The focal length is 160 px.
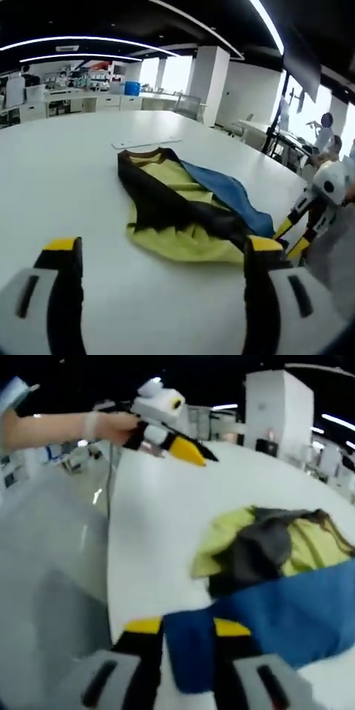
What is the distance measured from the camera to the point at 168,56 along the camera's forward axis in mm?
5135

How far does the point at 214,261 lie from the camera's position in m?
0.21

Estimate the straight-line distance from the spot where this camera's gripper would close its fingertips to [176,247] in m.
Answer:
0.11

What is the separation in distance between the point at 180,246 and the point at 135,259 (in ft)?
0.22

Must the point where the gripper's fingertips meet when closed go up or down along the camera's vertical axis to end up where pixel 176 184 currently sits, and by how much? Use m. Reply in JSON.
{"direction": "up", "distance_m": 0.031}

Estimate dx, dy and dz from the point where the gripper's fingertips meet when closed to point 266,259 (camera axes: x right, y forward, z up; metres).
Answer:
(0.068, -0.054, 0.000)

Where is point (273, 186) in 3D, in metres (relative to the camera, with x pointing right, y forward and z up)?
(0.349, 0.483, -0.035)

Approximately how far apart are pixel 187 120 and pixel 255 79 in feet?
15.33

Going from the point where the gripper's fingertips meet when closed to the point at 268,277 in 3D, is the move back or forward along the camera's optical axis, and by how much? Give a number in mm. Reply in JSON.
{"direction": "back", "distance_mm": 70}

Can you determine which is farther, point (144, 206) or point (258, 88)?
point (258, 88)

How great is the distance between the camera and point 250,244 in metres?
0.09

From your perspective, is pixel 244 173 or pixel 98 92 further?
pixel 98 92

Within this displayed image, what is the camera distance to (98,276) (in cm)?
15.1

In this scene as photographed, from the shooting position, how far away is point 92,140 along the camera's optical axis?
476mm

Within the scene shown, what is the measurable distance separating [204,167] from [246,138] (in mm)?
2478

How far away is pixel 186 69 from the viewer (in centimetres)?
489.5

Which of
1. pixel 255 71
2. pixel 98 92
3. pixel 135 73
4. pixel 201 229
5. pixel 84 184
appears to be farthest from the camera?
pixel 135 73

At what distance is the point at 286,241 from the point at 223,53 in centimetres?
514.6

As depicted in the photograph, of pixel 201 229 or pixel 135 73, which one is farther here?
pixel 135 73

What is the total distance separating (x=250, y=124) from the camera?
7.764 feet

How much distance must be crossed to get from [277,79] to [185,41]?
3217 millimetres

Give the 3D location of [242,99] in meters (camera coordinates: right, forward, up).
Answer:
(2.233, 4.445, 2.539)

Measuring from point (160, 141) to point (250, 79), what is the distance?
206.52 inches

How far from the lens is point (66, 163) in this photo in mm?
332

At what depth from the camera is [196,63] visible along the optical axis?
389.2cm

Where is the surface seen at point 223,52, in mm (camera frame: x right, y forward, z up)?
(1534, 3454, 3730)

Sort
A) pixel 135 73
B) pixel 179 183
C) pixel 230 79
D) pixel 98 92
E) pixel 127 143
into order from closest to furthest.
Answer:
pixel 179 183 < pixel 127 143 < pixel 98 92 < pixel 230 79 < pixel 135 73
